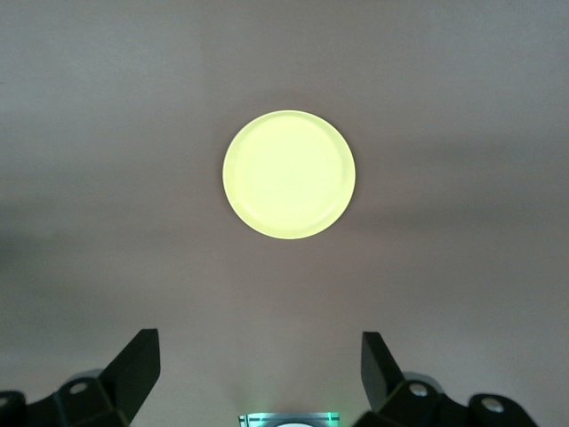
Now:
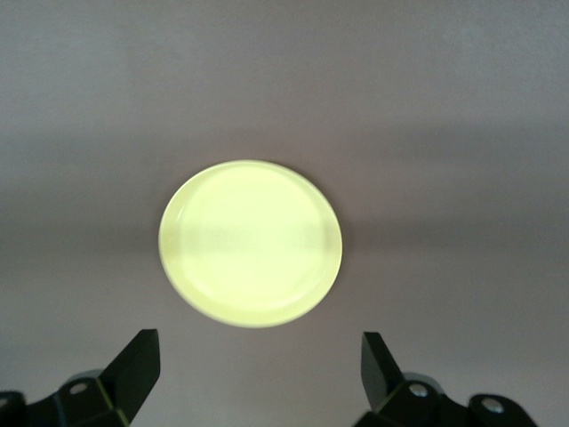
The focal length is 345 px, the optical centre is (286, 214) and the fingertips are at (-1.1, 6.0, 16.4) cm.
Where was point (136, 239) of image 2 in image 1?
[203, 176]
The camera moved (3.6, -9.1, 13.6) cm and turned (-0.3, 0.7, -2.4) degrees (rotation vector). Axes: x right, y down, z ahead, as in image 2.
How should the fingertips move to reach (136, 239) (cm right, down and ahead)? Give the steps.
Same point in image 1: (203, 176)
Lens distortion: small
Corrected for the turn = (203, 176) rotated by (0.3, -0.7, 2.4) degrees = (200, 171)
Shift in y = 171 - 239 = -68 px
Pixels from centre = 171 - 214 = -43 px
Depth = (focal length * move down - pixels from centre * move ahead) / shift = (345 * (-9.1) - (-43) * 13.6) / (-68) = (-3139.5 - (-584.8)) / (-68) = -2554.7 / (-68) = 37.6 cm
Right of the camera: about -16.5 cm
Down from the camera: about 2.7 cm
From the fingertips = (right, down, depth) - fingertips = (-16.5, 2.7, 37.6) - (-1.1, 6.0, 16.4) = (-15.4, -3.3, 21.2) cm
Between the fingers? no
